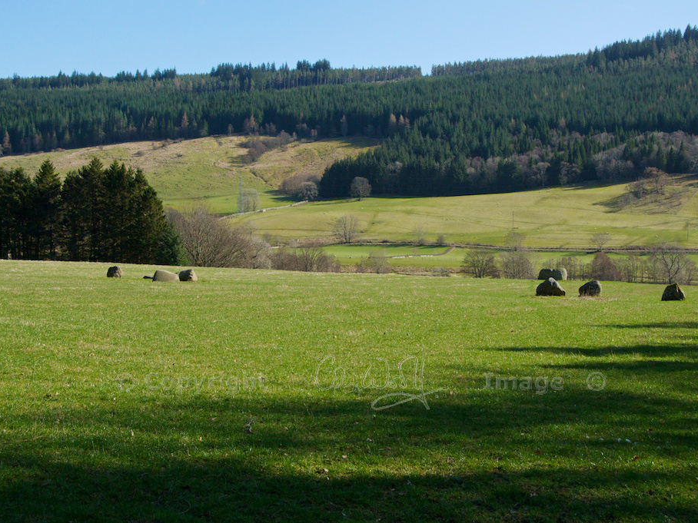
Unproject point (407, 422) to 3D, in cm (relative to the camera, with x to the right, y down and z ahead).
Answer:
(110, 305, 1077)

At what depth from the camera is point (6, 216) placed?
75.4 meters

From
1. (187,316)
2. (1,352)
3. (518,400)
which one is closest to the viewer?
(518,400)

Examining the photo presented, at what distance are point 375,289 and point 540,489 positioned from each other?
32818mm

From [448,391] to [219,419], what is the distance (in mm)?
5236

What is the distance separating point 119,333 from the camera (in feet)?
64.6

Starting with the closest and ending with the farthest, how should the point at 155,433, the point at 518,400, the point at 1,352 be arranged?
1. the point at 155,433
2. the point at 518,400
3. the point at 1,352

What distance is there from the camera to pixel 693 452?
928 centimetres

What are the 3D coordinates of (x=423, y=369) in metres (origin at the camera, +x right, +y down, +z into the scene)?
(1.98, 2.90, 15.16)

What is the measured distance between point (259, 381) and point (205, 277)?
34.8 metres

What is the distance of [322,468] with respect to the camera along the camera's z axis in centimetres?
877

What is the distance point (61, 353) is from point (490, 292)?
31927 mm

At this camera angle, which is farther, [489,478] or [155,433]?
[155,433]

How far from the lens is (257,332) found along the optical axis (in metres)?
20.8

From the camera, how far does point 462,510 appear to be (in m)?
7.54

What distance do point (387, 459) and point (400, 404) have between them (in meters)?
2.98

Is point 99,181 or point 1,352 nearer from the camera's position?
point 1,352

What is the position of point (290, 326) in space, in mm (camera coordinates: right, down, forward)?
(-2262, 2559, 22347)

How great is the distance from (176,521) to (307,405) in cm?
467

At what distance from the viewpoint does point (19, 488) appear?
796 cm

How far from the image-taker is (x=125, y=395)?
1232 centimetres

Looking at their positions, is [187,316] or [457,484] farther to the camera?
[187,316]

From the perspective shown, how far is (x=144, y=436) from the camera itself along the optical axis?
32.3 feet
